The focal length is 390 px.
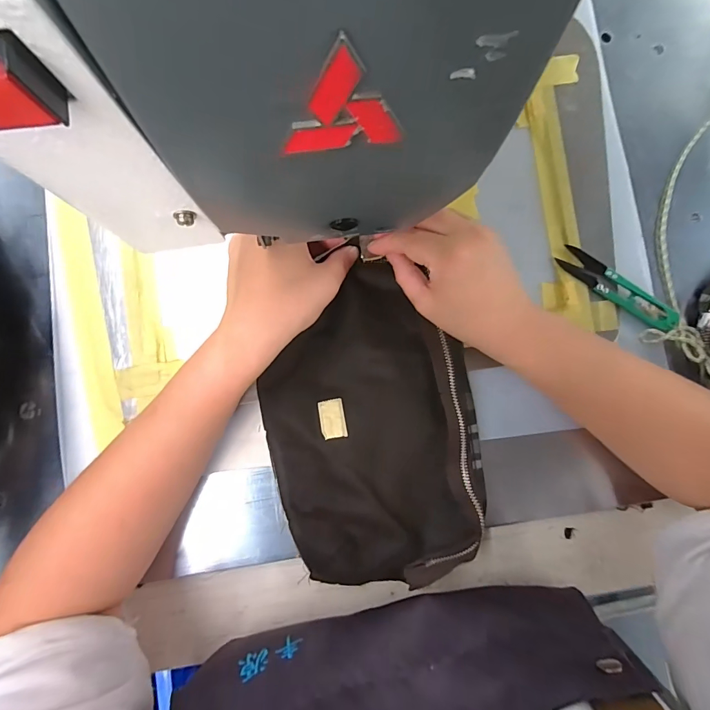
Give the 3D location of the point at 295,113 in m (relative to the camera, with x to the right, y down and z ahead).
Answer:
(-0.016, -0.065, 0.106)

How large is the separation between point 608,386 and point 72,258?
412 mm

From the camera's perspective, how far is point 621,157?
33.4 centimetres

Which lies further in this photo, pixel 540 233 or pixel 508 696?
pixel 540 233

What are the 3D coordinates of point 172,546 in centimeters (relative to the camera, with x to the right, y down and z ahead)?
(-13.8, 14.5, 29.6)

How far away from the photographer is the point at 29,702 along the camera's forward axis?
197 mm

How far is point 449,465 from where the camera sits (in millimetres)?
298

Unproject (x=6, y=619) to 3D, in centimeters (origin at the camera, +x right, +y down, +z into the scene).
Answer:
(-19.5, 14.8, 21.9)

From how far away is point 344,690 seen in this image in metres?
0.213

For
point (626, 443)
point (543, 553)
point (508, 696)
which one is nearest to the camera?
point (508, 696)

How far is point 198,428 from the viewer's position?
0.795 feet

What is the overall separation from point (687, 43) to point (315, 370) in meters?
0.432

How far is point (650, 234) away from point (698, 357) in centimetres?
10.7

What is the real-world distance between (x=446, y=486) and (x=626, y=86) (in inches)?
15.01

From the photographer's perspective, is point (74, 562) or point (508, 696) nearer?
point (508, 696)

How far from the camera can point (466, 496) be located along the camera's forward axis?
298 millimetres

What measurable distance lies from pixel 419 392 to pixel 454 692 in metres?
0.176

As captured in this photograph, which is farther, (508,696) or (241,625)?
(241,625)

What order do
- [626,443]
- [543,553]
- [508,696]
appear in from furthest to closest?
[543,553]
[626,443]
[508,696]

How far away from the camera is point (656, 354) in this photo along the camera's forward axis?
1.053 feet

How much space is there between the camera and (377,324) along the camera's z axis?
0.301 metres

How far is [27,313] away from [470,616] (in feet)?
1.292

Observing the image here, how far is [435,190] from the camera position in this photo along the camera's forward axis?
161mm
